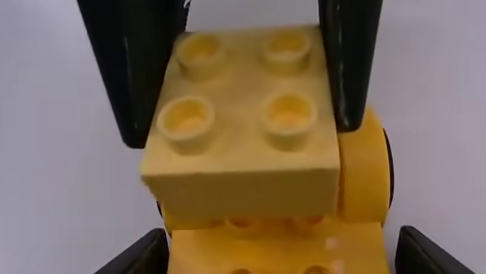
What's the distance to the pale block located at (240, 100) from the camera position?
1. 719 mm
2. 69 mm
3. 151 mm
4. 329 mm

2. 69 mm

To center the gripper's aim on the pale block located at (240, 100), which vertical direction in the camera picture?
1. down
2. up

2. up

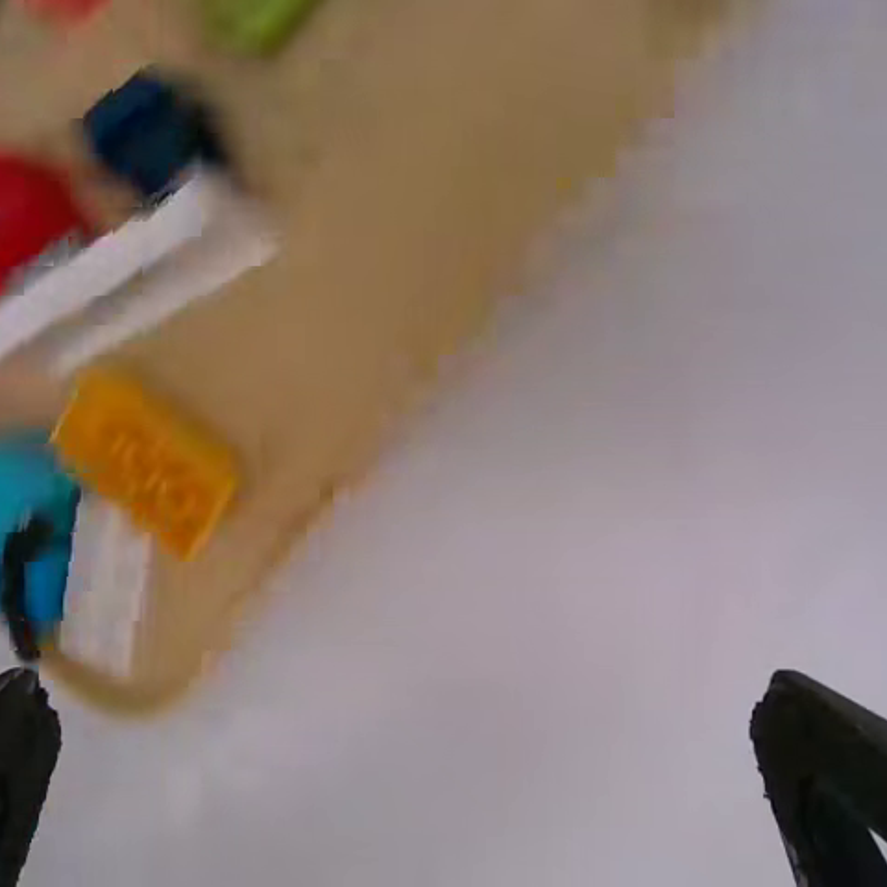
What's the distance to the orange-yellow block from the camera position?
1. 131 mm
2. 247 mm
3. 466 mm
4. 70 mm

2. 247 mm

